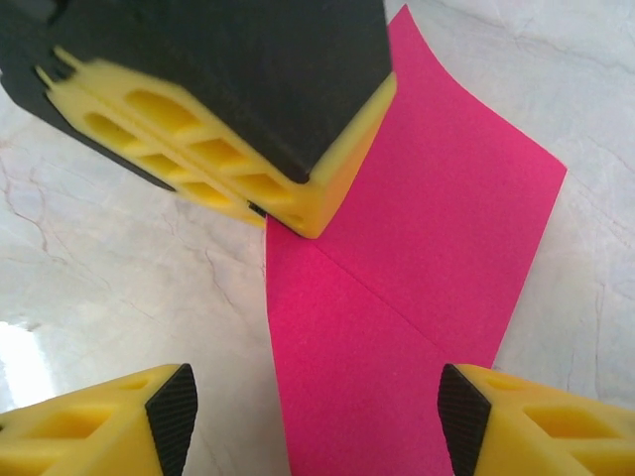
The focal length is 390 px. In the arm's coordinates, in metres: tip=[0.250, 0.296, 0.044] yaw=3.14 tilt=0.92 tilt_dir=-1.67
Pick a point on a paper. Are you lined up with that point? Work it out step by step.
Paper: pixel (407, 288)
Where the gripper would land if it went straight down: (308, 395)
Error right in the picture ≈ 0.035 m
Error up in the picture ≈ 0.036 m
Picture right, in the arm's axes = (cos(yaw), sin(yaw)) = (cos(3.14), sin(3.14)) = (-1.000, 0.002)
Picture up, in the arm's axes = (-sin(yaw), cos(yaw)) = (-0.002, -1.000)
Move = error right × picture right + error up × picture up = 0.035 × (-1.000, 0.002) + 0.036 × (-0.002, -1.000) = (-0.035, -0.036) m
Target = tip + move = (0.250, 0.296) + (-0.035, -0.036) = (0.215, 0.260) m
Distance to move = √((-0.035)² + (-0.036)²) = 0.050 m
Lined up (within 0.02 m)? 0.050 ≥ 0.02, so no
